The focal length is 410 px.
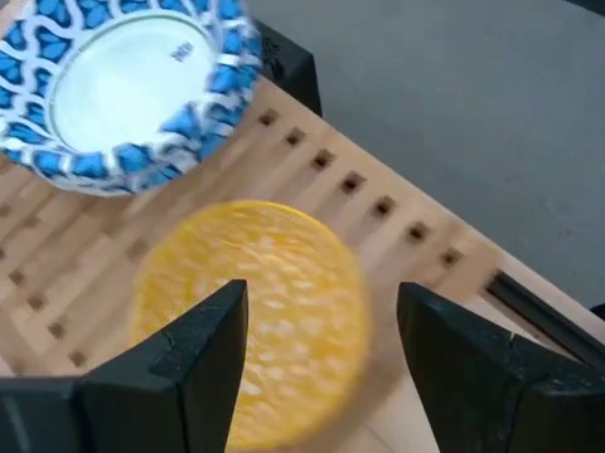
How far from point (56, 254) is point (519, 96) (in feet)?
4.510

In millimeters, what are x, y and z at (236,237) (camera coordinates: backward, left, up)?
(-245, 40, -6)

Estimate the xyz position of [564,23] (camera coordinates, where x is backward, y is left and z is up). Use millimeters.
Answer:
(-1350, -850, 663)

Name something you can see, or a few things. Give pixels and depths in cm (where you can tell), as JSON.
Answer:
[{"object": "yellow bowl", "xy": [256, 308]}, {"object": "white bowl", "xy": [119, 93], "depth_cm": 28.6}]

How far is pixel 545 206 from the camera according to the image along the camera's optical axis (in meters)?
1.160

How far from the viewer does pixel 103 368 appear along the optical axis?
0.062 metres

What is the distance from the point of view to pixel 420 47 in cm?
138.2

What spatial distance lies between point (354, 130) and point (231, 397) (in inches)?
50.35

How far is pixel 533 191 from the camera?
1.177 meters

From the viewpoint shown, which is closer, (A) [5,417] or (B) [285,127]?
(A) [5,417]

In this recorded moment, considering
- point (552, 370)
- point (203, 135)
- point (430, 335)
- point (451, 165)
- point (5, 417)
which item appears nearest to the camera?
point (5, 417)

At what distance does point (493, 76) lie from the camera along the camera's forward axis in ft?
4.316

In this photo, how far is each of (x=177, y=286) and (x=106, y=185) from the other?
0.233ft

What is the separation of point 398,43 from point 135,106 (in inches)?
51.80

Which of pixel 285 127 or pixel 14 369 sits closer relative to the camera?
pixel 285 127

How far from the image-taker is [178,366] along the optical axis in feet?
0.207

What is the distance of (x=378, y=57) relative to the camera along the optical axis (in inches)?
54.60

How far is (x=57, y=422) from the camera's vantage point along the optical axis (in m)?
0.035
